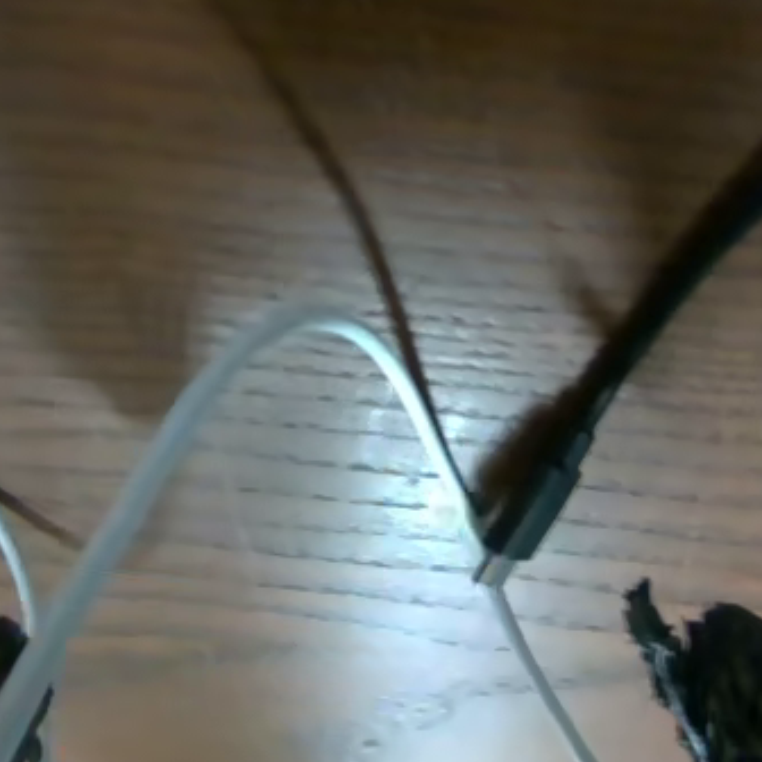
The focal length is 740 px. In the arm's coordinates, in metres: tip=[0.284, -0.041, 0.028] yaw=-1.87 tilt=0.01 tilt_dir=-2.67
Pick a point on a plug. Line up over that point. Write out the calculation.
Plug: at (525, 518)
Spot straight below the gripper: (355, 480)
Gap right in the image ~ 0.029 m
Gap up in the image ~ -0.004 m
Image right, in the arm's axes = (cos(yaw), sin(yaw)) = (cos(-1.87), sin(-1.87)) = (-0.295, -0.956)
Image up, in the arm's axes = (-sin(yaw), cos(yaw)) = (0.956, -0.295)
Move = gap right * image right + gap up * image up = 0.029 * (-0.295, -0.956) + (-0.004) * (0.956, -0.295) = (-0.012, -0.027) m
Goal = tip + move = (0.284, -0.041) + (-0.012, -0.027) = (0.272, -0.068) m
Distance to move = sqrt((-0.012)**2 + (-0.027)**2) = 0.030 m
Already lined up (within 0.02 m)? 0.030 >= 0.02, so no
